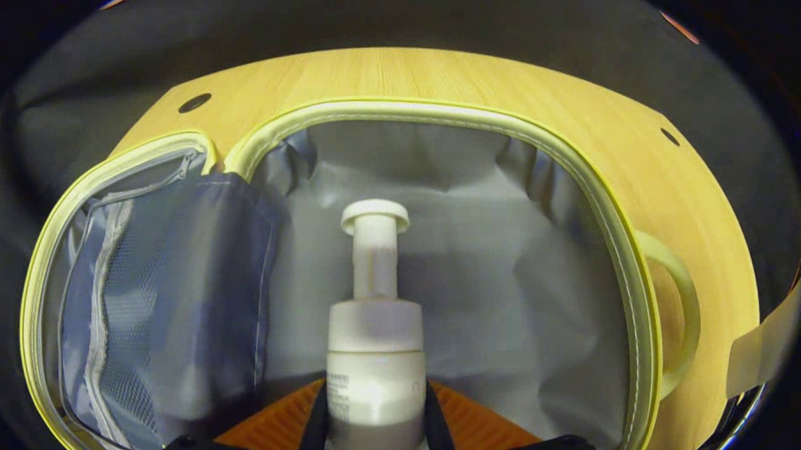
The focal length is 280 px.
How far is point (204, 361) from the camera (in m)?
0.10
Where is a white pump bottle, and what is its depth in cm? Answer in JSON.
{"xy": [376, 382], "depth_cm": 10.5}
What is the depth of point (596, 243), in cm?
13.7
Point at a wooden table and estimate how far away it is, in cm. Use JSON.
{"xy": [432, 81], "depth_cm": 29.6}
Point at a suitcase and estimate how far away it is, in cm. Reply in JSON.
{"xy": [614, 232], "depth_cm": 11.9}
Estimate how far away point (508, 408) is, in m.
0.14
